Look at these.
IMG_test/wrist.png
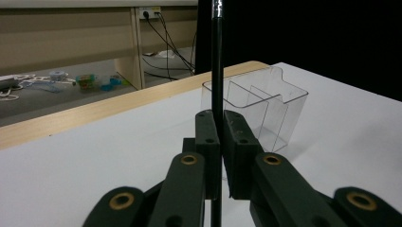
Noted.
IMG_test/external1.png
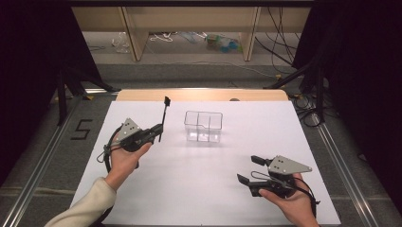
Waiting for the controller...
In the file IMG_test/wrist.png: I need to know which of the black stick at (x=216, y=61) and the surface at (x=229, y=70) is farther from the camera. the surface at (x=229, y=70)
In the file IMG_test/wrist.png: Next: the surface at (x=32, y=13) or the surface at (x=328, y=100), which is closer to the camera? the surface at (x=328, y=100)
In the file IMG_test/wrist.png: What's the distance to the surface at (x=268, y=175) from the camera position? 62 mm
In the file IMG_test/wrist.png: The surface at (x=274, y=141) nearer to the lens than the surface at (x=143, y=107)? yep
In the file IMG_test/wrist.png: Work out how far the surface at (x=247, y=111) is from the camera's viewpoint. 193 mm
